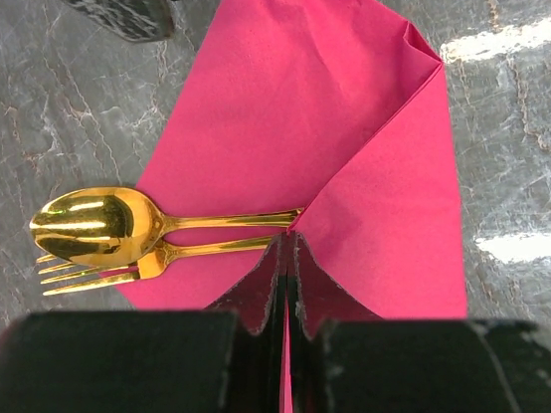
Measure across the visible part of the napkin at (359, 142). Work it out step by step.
Actual size ≈ 13.2 cm
Edges: (194, 63), (457, 190)
Apparent size = sqrt((457 - 194)^2 + (190 - 63)^2) = 292 px
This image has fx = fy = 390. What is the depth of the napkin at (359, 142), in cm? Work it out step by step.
Depth = focal length * actual size / apparent size = 390 * 13.2 / 292 = 17.6 cm
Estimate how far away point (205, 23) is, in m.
0.186
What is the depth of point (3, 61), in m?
0.229
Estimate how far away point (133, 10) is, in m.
0.092
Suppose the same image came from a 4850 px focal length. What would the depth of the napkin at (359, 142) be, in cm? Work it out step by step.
Depth = focal length * actual size / apparent size = 4850 * 13.2 / 292 = 219.2 cm
